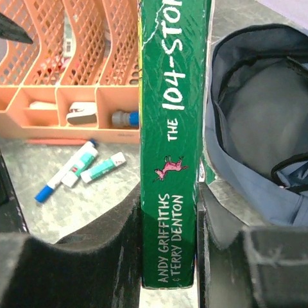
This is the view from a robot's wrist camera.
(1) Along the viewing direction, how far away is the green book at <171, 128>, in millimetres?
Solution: The camera is 99 millimetres from the green book at <171, 128>.
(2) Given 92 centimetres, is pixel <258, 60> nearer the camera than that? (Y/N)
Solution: Y.
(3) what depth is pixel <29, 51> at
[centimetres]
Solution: That's 65.1 centimetres.
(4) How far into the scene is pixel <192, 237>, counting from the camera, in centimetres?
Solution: Around 10.9 centimetres.
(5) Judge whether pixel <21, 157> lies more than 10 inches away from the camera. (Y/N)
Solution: Y.
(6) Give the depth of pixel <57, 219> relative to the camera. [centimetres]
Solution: Its depth is about 49.2 centimetres.
